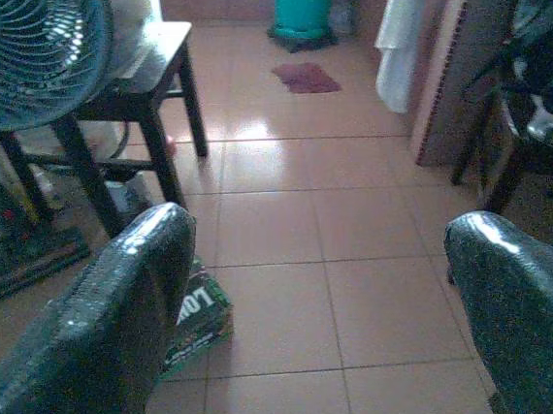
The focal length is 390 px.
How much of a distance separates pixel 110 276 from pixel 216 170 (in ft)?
3.679

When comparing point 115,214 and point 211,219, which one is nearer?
point 115,214

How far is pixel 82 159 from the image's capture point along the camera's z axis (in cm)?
62.2

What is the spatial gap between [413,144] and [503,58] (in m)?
0.427

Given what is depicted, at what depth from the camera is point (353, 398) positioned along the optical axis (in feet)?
2.392

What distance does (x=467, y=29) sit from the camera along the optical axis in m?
0.892

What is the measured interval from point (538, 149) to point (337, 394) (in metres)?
0.558

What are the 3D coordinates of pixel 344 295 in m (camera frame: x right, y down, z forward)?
(0.154, 0.197, 0.876)

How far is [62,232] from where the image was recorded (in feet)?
3.176

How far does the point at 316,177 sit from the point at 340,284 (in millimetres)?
355

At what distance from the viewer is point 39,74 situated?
40.8 centimetres

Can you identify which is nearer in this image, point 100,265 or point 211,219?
point 100,265

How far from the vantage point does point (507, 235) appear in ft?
0.258

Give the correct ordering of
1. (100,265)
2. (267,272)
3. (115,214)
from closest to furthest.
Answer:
(100,265)
(115,214)
(267,272)

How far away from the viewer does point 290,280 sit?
0.906 metres

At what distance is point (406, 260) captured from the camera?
36.54 inches

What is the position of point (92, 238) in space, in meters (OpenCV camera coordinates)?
(-0.457, 0.077, 0.997)

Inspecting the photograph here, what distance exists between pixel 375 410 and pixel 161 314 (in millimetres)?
753

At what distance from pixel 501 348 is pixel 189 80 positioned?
1.088 metres

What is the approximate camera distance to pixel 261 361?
78.5cm

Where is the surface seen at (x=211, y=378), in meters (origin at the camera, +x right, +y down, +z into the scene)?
(-0.123, 0.331, 0.765)

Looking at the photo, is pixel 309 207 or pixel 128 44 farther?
pixel 309 207

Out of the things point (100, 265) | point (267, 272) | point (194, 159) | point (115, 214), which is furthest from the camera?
point (194, 159)
